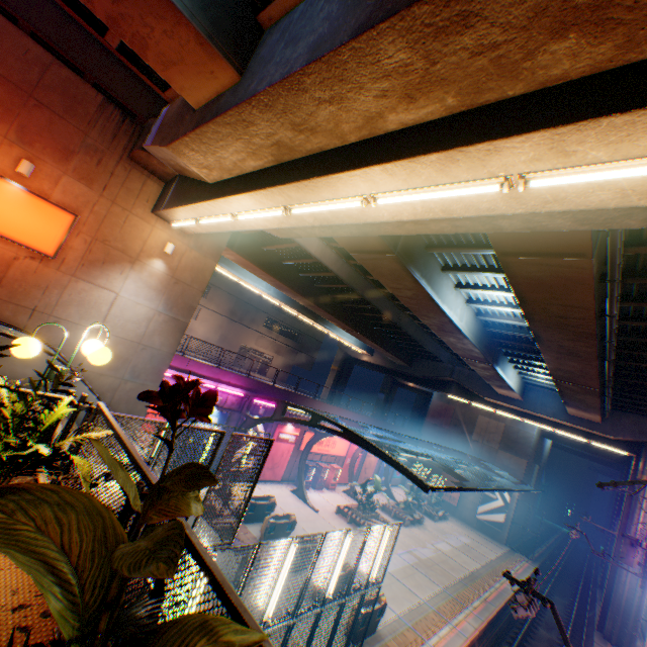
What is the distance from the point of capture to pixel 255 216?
28.6 ft

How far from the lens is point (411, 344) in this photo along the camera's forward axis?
33094mm

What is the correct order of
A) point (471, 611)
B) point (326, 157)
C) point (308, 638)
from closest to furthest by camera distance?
1. point (326, 157)
2. point (308, 638)
3. point (471, 611)

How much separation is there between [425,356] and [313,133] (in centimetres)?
3242

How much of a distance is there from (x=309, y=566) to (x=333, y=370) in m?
35.2

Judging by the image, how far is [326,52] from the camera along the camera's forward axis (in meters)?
4.45

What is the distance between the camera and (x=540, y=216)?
577cm

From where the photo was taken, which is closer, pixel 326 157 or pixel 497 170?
pixel 497 170

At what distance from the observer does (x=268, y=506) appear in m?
19.1

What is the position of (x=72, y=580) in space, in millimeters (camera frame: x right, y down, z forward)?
(-849, 870, 1094)

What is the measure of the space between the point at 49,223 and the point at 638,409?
3595cm

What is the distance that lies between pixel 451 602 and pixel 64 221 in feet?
85.8

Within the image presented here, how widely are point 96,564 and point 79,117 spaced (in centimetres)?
1417

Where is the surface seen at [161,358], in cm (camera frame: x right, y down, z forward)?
(-692, 149, 1379)

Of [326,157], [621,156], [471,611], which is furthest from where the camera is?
[471,611]

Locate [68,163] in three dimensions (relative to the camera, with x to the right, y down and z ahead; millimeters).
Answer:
(-8415, -5282, 10664)

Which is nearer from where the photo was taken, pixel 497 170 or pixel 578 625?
pixel 497 170

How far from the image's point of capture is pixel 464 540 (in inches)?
1190

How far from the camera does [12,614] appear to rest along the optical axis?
2.68 m

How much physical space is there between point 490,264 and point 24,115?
16.3 m

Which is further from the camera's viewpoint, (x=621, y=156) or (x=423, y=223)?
(x=423, y=223)

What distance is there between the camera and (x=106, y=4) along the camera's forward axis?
19.8 ft

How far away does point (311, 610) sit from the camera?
961cm
